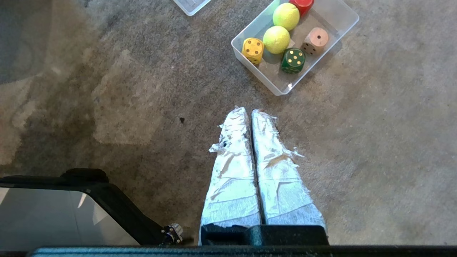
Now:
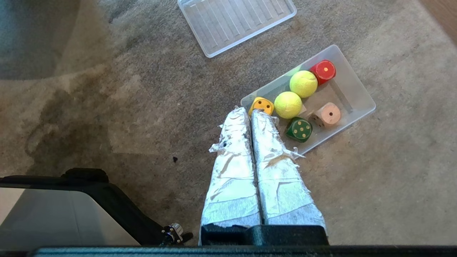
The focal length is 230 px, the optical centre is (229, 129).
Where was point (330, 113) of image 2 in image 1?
[318, 36]
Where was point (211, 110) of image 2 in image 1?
[205, 65]
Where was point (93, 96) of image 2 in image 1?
[88, 80]
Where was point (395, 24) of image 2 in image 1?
out of view
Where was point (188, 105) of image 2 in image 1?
[182, 66]
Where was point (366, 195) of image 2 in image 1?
[372, 109]
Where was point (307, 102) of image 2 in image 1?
[294, 35]
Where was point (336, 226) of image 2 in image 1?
[351, 144]
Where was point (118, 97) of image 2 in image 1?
[112, 75]
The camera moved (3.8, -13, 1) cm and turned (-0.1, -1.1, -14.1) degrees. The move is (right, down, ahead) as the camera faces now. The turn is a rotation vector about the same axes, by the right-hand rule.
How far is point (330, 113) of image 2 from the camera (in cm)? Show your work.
In image 1: (318, 36)
Lens distortion: small
Without the rotation = (318, 36) rotated by (0.1, 1.1, 14.1) degrees = (343, 60)
Shift in y = 60 - 113 = -53 px
Pixels from centre = 60 - 129 = -69 px
Depth = (focal length * move down - pixels from centre * move ahead) / shift = (230 * (-13) - (-69) * 1) / (-53) = (-2990 - (-69)) / (-53) = -2921 / (-53) = 55.1 cm
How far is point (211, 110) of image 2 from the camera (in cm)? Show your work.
In image 1: (205, 65)
Lens distortion: small
Without the rotation = (205, 65) rotated by (0.1, 1.1, 14.1) degrees = (226, 61)
Shift in y = 61 - 110 = -49 px
Pixels from centre = 61 - 129 = -68 px
Depth = (focal length * move down - pixels from centre * move ahead) / shift = (230 * (-13) - (-68) * 1) / (-49) = (-2990 - (-68)) / (-49) = -2922 / (-49) = 59.6 cm
